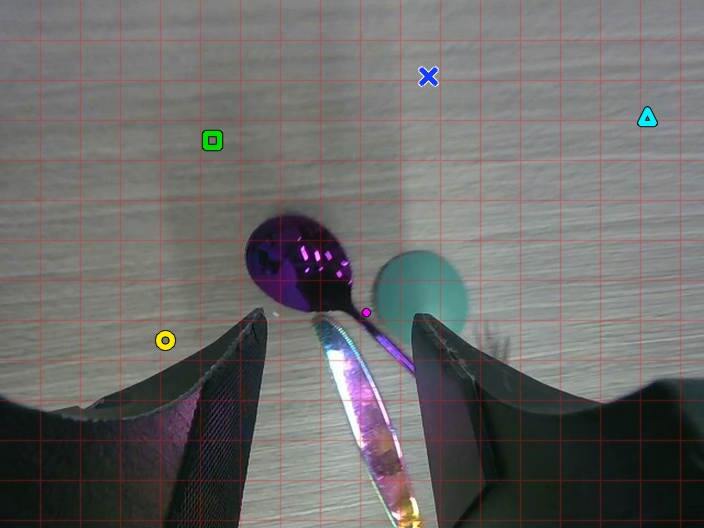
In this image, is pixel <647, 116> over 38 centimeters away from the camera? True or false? False.
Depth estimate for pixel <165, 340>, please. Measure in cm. 20
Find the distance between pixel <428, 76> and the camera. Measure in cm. 20
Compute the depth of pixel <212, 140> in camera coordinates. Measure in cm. 19
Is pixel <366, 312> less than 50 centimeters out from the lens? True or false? True.
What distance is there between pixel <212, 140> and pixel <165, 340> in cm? 9
